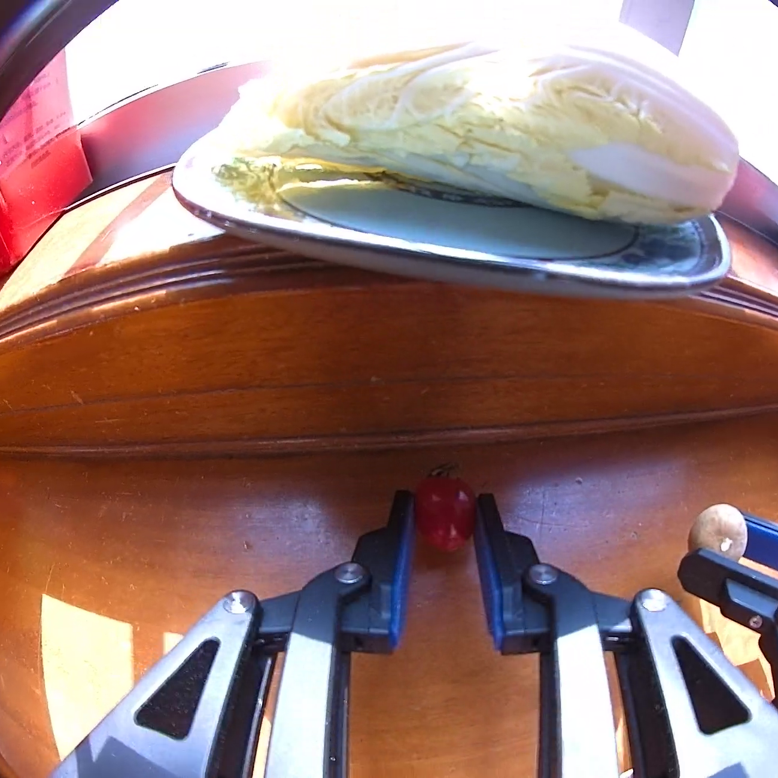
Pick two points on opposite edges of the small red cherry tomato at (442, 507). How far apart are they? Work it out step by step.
Physical span ~ 1.9 cm
Opposite edges: (415, 507), (474, 507)
Span in the image = 474 - 415 = 59 px
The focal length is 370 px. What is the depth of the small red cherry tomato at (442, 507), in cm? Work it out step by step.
Distance = focal length * physical span / span in the image = 370 * 1.9 / 59 = 11.9 cm
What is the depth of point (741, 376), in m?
0.159
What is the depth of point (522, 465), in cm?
16.1
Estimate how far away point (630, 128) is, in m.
0.053
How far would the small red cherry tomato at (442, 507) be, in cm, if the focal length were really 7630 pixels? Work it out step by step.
Distance = focal length * physical span / span in the image = 7630 * 1.9 / 59 = 245.7 cm
